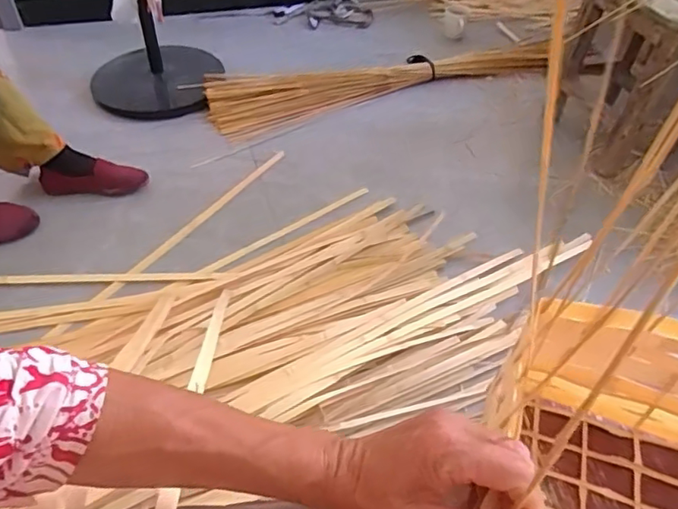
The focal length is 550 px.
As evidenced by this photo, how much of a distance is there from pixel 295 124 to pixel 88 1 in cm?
93.4

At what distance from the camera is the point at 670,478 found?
0.48m

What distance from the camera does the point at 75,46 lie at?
1908 millimetres

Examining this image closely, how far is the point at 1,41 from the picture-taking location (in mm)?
1880

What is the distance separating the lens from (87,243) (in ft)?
3.71

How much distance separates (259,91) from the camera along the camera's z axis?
1.53m

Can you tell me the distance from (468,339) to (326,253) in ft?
1.05

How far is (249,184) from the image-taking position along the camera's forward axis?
4.239 feet

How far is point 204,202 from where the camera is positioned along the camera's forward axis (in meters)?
1.24

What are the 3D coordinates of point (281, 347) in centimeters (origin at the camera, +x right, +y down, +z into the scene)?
(-9.8, 15.8, 93.6)

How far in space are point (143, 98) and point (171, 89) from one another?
0.09 metres

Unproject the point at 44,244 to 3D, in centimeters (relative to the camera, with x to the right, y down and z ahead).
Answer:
(-61.5, -2.2, 112.8)

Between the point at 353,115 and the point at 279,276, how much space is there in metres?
0.68

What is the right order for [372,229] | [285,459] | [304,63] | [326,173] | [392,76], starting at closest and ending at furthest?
1. [285,459]
2. [372,229]
3. [326,173]
4. [392,76]
5. [304,63]

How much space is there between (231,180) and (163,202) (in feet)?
0.55

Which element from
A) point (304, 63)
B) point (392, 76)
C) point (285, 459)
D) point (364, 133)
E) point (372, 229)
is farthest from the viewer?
point (304, 63)

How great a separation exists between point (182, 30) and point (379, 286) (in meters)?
1.30

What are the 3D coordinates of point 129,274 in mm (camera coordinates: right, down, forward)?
(-413, 39, 1071)

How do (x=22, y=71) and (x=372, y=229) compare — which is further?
(x=22, y=71)

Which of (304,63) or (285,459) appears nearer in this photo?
(285,459)

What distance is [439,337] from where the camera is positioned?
100.1 centimetres

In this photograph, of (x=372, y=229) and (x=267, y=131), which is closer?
(x=372, y=229)

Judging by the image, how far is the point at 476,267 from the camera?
1.14m
